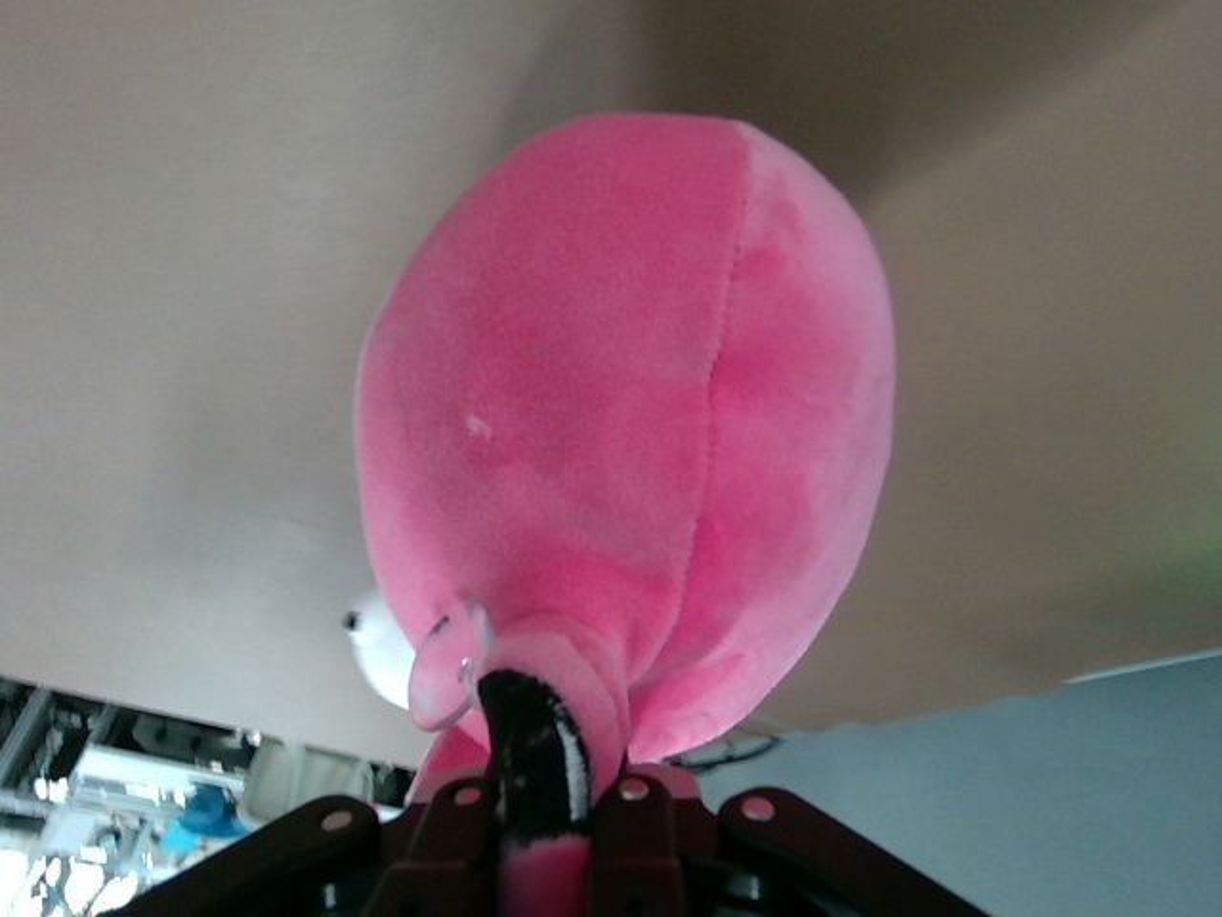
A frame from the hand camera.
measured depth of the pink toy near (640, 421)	14.0 centimeters.
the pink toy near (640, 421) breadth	11.7 centimeters.
